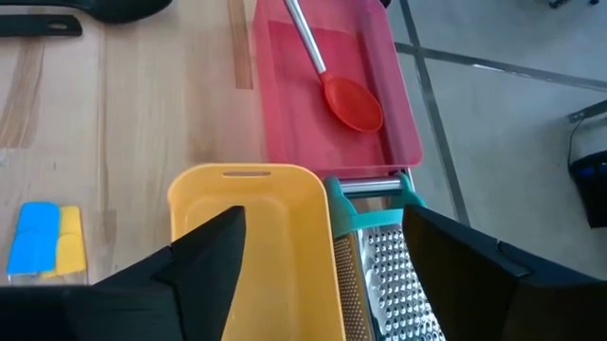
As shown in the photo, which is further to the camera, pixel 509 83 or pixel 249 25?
pixel 509 83

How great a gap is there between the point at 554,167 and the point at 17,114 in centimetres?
268.8

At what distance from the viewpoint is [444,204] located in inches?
63.89

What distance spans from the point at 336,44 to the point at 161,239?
36.5 centimetres

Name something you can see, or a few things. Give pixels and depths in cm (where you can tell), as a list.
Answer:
- silver ribbed grater (389,275): 29.1 cm
- orange tray (252,236)
- tray floor (305,123): 41.2 cm

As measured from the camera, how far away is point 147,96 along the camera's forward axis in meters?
0.34

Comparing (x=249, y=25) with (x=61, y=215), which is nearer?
(x=61, y=215)

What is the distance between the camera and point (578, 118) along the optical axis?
234.4 cm

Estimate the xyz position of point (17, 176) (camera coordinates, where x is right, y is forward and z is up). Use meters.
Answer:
(-0.259, 0.279, -0.007)

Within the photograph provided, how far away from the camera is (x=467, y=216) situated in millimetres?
1659

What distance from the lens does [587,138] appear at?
7.696 ft

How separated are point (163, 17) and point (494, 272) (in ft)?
1.43

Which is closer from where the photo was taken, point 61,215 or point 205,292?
point 205,292

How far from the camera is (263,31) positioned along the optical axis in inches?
15.05

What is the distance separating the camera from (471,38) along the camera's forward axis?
2195 millimetres

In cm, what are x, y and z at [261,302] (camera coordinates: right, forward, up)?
(-4.3, 32.3, -14.0)

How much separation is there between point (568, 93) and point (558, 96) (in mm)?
167

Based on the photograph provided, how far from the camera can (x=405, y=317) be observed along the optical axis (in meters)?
0.28
